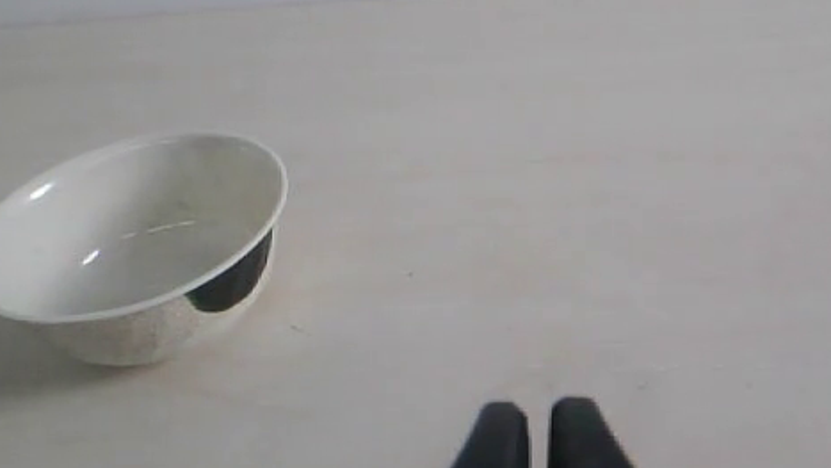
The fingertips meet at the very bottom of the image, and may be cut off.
What's the depth of the white bowl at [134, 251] in this frame? Answer in cm. Digits only.
=> 41.1
Is the white bowl leftward or rightward of the gripper?
=> left
